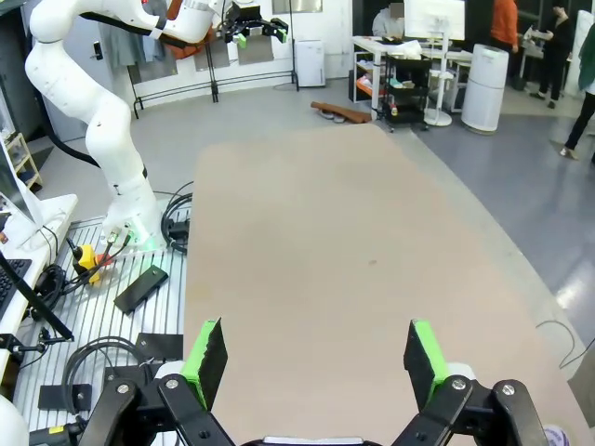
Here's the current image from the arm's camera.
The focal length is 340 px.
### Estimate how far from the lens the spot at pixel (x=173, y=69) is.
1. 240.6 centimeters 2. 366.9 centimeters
2. 366.9 centimeters

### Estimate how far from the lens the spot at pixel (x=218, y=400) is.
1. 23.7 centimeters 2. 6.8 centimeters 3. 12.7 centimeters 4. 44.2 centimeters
4. 44.2 centimeters

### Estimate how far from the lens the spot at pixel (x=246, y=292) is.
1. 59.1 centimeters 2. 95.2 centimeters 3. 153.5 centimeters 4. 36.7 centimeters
1. 59.1 centimeters

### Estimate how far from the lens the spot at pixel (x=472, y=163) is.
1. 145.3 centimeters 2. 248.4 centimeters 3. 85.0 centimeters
2. 248.4 centimeters

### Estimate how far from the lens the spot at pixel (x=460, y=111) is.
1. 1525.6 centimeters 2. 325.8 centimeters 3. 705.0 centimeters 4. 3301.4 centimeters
2. 325.8 centimeters

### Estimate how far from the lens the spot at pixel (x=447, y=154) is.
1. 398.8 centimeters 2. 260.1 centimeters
2. 260.1 centimeters

